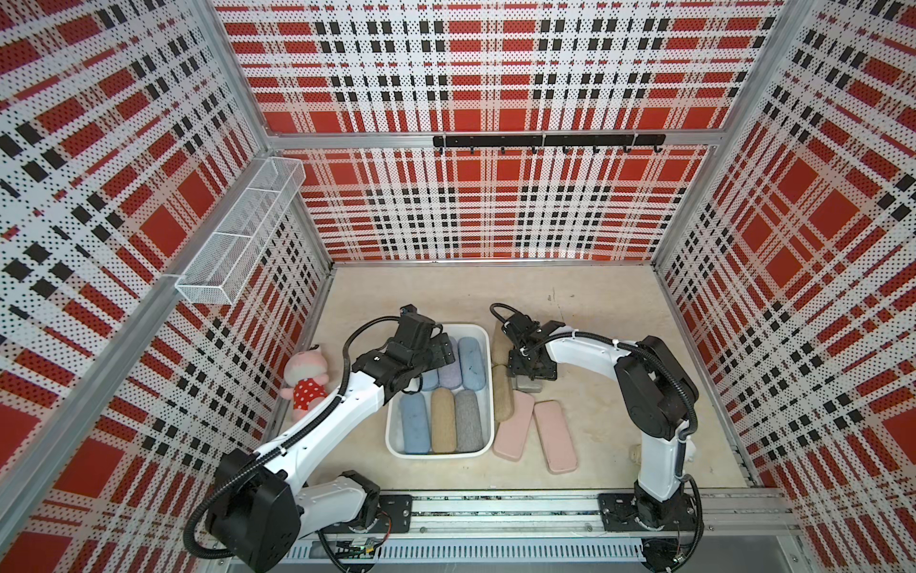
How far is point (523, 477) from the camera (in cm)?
81.2
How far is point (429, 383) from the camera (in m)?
0.913
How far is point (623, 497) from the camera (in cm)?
76.6
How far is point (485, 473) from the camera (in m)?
0.802
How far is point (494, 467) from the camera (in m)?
0.820
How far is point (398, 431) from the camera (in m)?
0.851
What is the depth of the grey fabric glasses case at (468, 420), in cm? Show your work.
Endpoints: (466, 389), (470, 452)
True span ≈ 15.1 cm
Apparent span = sqrt((470 - 466)^2 + (452 - 389)^2) = 63 px
Focal length ≈ 350 px
Distance from the camera = focal length * true span / apparent span = 350 * 15.1 / 63 = 83.9 cm
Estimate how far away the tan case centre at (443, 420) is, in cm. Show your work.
Endpoints: (443, 387), (443, 453)
True span ≈ 15.7 cm
Apparent span = 453 - 387 = 66 px
Distance from the camera = focal length * true span / apparent span = 350 * 15.7 / 66 = 83.3 cm
